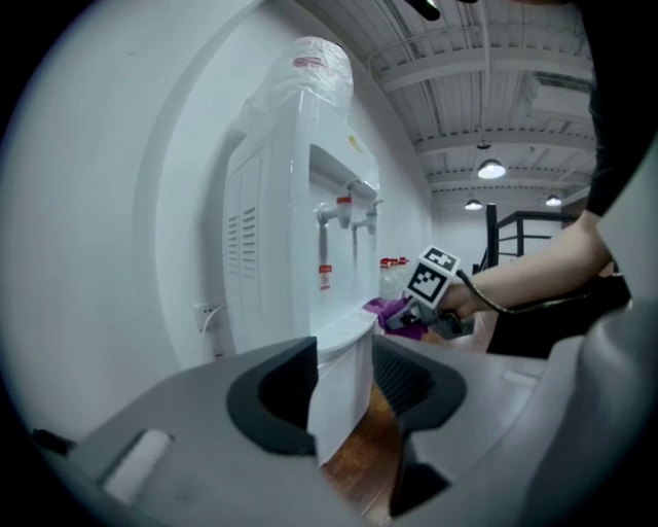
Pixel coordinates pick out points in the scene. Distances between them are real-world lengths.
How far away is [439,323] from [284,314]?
24.9 cm

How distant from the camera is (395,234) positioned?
1765mm

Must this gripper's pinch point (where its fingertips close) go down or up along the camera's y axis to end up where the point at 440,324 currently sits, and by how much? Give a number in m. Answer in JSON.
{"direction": "down", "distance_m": 0.052}

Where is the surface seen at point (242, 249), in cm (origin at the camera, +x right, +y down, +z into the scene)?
(-17.2, -2.5, 26.5)

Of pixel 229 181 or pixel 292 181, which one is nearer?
pixel 292 181

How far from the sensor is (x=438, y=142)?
234.9cm

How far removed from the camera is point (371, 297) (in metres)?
0.41

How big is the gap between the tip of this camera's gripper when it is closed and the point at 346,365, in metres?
0.24

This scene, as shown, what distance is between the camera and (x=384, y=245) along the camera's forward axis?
1.50m

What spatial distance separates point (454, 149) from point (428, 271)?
12.691ft

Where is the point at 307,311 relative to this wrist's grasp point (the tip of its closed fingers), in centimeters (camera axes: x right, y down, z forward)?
(-4.3, 1.0, 8.8)

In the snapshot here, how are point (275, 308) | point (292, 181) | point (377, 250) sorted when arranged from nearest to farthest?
1. point (292, 181)
2. point (275, 308)
3. point (377, 250)

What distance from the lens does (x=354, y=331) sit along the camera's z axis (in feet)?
0.87

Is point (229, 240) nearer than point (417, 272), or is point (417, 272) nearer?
point (417, 272)

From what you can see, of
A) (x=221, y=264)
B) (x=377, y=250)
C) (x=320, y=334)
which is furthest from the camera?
(x=221, y=264)

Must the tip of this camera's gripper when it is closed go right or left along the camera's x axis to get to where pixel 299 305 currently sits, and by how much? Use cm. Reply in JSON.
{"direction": "left", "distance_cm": 5.2}

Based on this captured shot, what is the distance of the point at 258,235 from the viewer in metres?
0.22

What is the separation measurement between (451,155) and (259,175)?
4.63 m

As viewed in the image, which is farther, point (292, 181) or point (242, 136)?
point (242, 136)

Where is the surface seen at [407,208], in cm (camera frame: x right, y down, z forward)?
(111.3, -83.3, 217.2)

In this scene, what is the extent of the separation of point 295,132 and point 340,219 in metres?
0.14

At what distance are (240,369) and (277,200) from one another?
0.615 ft

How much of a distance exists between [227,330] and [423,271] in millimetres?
646

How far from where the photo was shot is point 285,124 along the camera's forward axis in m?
0.17

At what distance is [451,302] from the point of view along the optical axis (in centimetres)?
21.2

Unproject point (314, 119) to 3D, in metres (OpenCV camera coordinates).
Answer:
(-0.030, -0.210, 0.179)

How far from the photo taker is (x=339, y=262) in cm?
30.9
